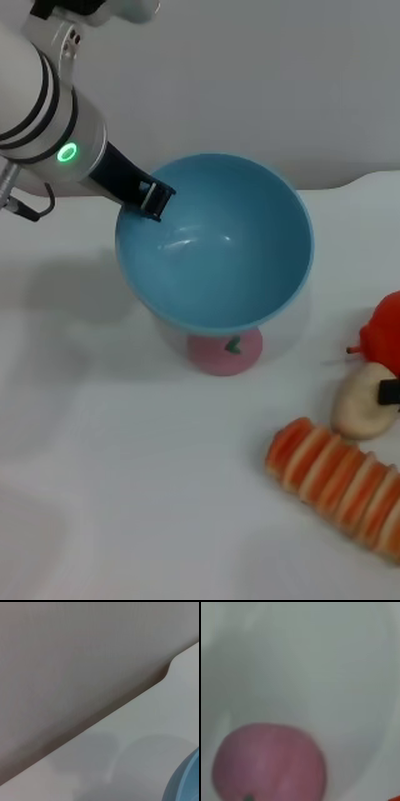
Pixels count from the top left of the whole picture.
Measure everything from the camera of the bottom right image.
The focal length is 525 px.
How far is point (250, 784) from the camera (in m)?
0.28
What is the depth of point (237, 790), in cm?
28.6
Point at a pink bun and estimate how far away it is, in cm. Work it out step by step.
Position in the image: (270, 777)
Endpoints: (215, 757), (324, 793)
Size in pixels = √((324 − 215)² + (793 − 757)²) = 115 px
True size ≈ 6.5 cm
Distance = focal length × true size ÷ size in pixels = 525 × 6.5 ÷ 115 = 29.7 cm
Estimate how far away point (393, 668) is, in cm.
28.3
